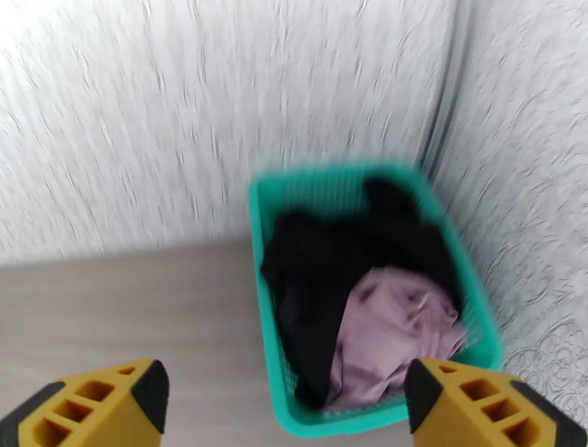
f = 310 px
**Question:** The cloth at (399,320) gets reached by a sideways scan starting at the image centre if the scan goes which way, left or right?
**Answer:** right

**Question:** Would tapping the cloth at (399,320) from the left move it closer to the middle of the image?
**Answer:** no

